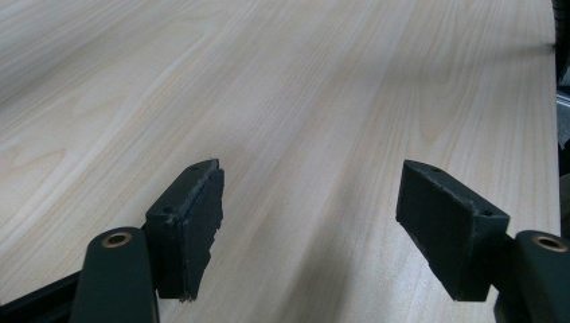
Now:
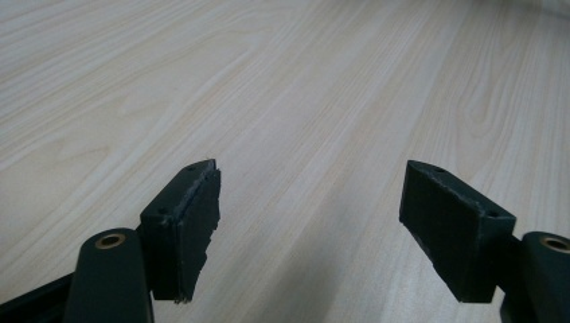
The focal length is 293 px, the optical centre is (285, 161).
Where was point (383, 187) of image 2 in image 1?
[345, 158]
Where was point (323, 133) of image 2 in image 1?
[282, 111]
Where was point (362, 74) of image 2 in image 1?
[321, 47]
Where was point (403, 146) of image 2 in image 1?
[365, 114]
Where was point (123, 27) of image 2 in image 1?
[73, 26]
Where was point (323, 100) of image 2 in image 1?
[282, 78]
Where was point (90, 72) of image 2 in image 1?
[42, 75]
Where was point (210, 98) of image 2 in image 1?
[166, 89]
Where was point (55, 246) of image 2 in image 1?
[15, 252]
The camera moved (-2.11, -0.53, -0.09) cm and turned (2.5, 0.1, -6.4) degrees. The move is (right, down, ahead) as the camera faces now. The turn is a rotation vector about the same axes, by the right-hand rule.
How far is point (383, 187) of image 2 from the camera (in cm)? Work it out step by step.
In image 1: (345, 158)
Lens distortion: small
Without the rotation = (345, 158) rotated by (-2.5, -0.1, 6.4) degrees = (344, 177)
Parallax in x = 344 - 383 = -39 px
Pixels from centre = 344 - 285 = 59 px
Depth = (focal length * move right - pixels from centre * move ahead) / parallax = (293 * (-2.11) - 59 * (-0.09)) / (-39) = (-618.23 - (-5.31)) / (-39) = -612.92 / (-39) = 15.7 cm
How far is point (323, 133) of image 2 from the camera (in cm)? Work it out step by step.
In image 1: (282, 111)
Lens distortion: small
Without the rotation = (282, 111) rotated by (-2.5, -0.1, 6.4) degrees = (286, 124)
Parallax in x = 286 - 323 = -37 px
Pixels from centre = 286 - 285 = 1 px
Depth = (focal length * move right - pixels from centre * move ahead) / parallax = (293 * (-2.11) - 1 * (-0.09)) / (-37) = (-618.23 - (-0.09)) / (-37) = -618.14 / (-37) = 16.7 cm
